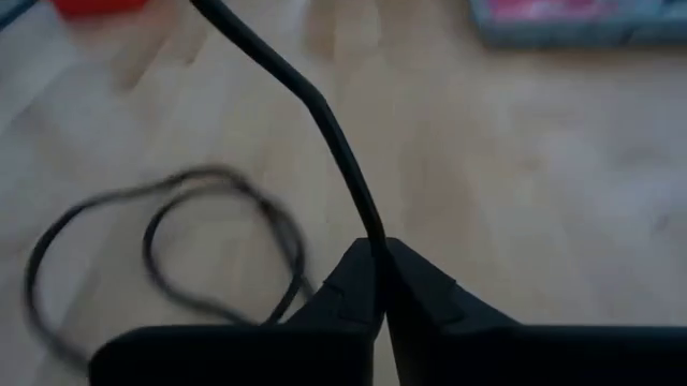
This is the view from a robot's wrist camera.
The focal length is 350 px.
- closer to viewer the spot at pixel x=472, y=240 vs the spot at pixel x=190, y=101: The spot at pixel x=472, y=240
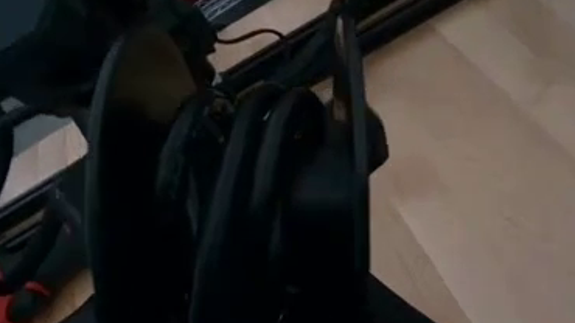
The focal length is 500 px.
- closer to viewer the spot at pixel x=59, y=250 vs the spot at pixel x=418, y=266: The spot at pixel x=418, y=266
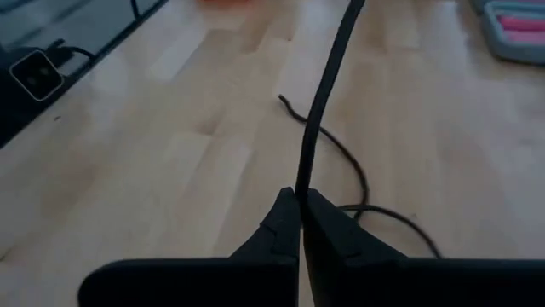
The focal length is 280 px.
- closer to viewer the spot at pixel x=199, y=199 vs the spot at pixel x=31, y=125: The spot at pixel x=199, y=199
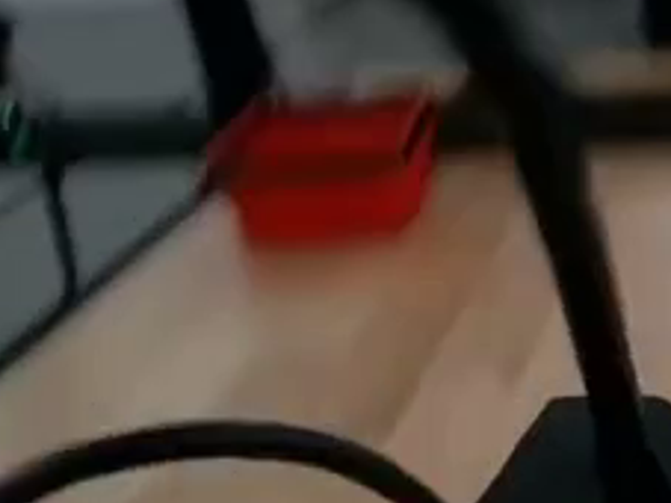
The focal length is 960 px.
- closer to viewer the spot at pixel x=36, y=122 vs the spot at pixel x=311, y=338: The spot at pixel x=311, y=338
